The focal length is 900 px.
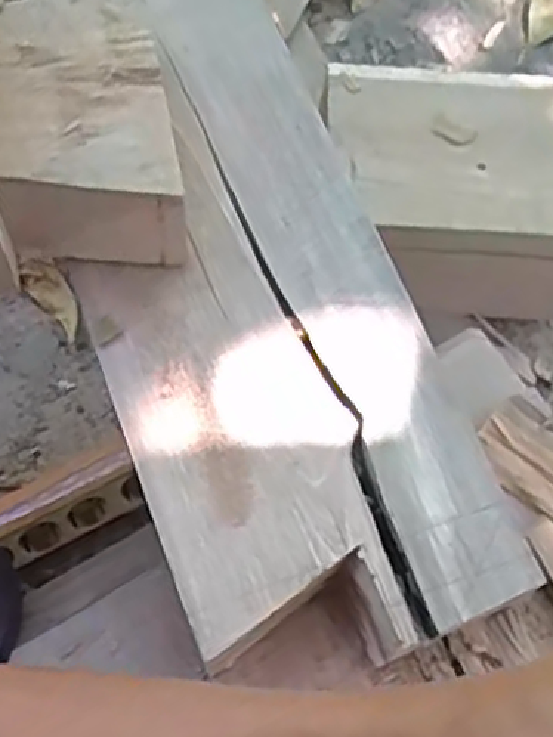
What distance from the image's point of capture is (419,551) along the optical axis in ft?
1.50

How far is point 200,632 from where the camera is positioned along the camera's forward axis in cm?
43.7

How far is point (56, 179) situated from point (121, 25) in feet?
0.34

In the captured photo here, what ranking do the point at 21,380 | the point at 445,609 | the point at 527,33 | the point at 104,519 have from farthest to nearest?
the point at 527,33
the point at 21,380
the point at 104,519
the point at 445,609

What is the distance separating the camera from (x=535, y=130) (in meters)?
0.82

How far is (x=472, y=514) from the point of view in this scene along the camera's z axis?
0.46 m

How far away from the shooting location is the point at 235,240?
53.0 centimetres

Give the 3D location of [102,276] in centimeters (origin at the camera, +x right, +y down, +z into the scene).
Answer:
(-9.8, -5.1, 51.2)

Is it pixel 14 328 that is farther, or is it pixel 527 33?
pixel 527 33

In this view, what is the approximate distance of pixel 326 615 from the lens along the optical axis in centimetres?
50.1

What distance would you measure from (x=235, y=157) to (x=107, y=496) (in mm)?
329

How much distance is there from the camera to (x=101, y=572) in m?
0.60

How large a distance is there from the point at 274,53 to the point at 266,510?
305 mm

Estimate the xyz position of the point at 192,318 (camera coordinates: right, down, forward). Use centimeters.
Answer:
(-4.7, -2.7, 51.0)

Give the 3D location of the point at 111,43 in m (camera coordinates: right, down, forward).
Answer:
(-0.089, -0.172, 0.499)

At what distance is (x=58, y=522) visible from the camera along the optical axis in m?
0.74

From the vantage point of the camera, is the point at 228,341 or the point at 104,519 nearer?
the point at 228,341

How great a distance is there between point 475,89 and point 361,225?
14.37 inches

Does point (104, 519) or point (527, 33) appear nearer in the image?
point (104, 519)

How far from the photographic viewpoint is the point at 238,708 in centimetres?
30.8

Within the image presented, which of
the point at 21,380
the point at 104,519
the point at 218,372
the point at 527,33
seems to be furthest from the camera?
the point at 527,33

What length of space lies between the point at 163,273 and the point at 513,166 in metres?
0.41

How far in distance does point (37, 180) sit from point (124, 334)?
9.3 cm
